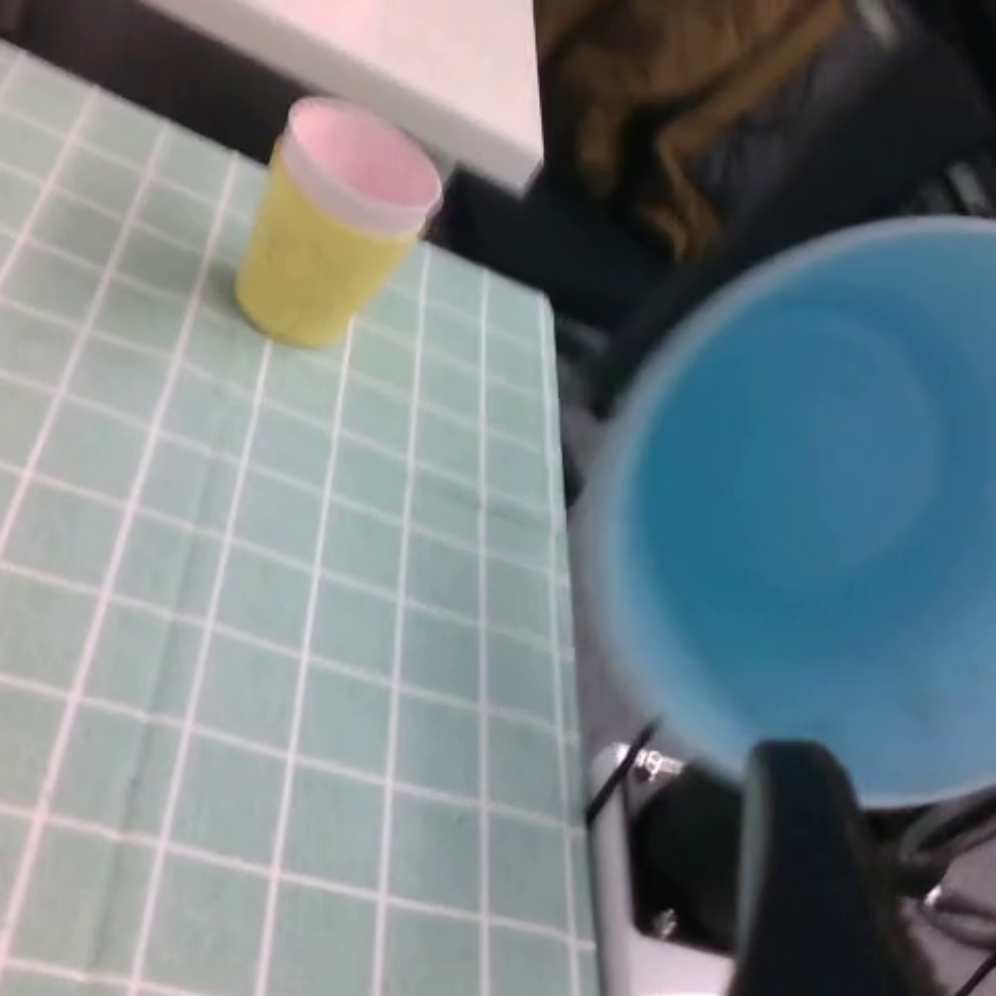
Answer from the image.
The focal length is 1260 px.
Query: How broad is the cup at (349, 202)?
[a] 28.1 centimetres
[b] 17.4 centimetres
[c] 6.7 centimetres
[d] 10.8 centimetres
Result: [c]
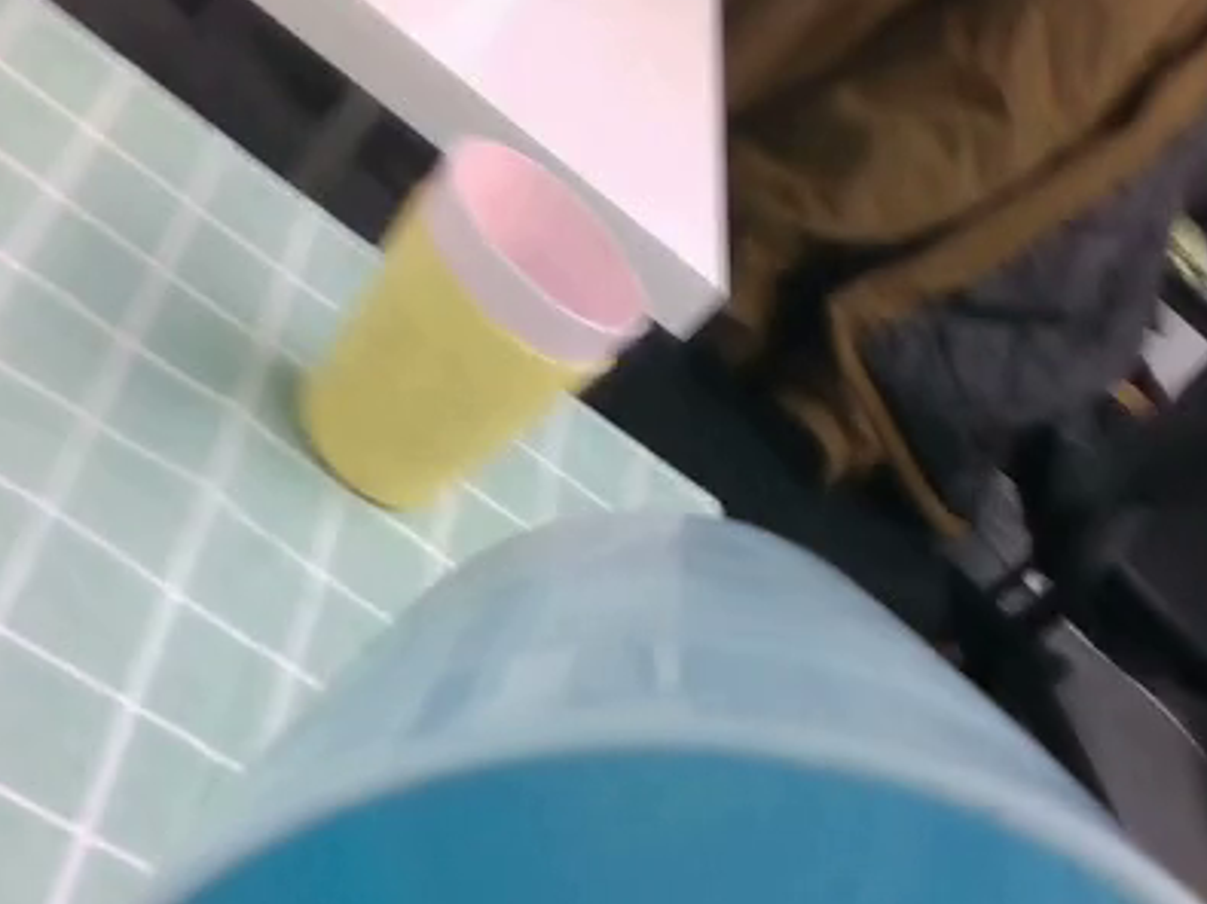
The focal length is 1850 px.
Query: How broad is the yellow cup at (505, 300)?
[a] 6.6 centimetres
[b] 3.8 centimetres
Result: [a]
